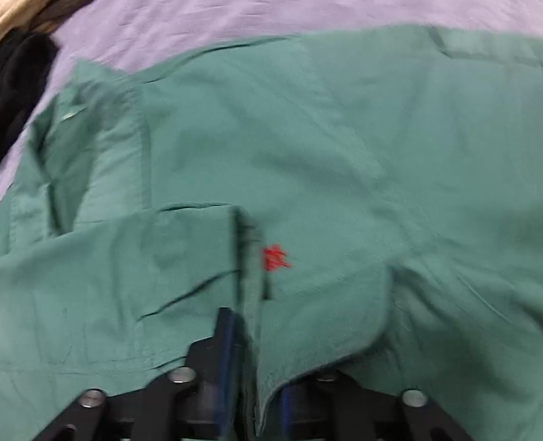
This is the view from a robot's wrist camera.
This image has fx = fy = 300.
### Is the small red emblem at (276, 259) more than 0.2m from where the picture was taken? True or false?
False.

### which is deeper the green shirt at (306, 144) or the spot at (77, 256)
The spot at (77, 256).

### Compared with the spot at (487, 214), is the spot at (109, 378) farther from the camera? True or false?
True.

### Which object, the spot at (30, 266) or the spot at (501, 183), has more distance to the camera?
The spot at (30, 266).

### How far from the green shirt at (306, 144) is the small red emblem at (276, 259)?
Roughly 0.059m.

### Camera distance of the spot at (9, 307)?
Roughly 0.182m.

